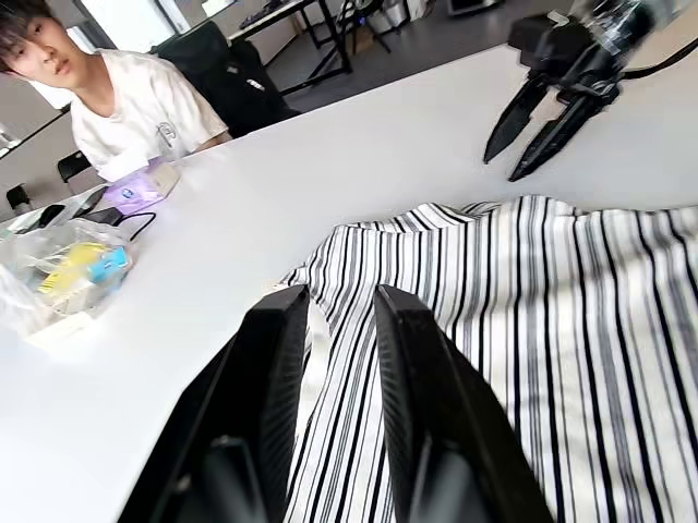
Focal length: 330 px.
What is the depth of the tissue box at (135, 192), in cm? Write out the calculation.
Actual size ~ 14.6 cm
Edge pixels: (114, 205), (174, 169)
Size in the image = sqrt((174 - 114)**2 + (205 - 169)**2) = 70 px
Distance = focal length * actual size / size in the image = 330 * 14.6 / 70 = 68.8 cm
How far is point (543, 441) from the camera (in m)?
0.17
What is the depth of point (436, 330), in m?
0.07
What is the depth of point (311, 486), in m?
0.20
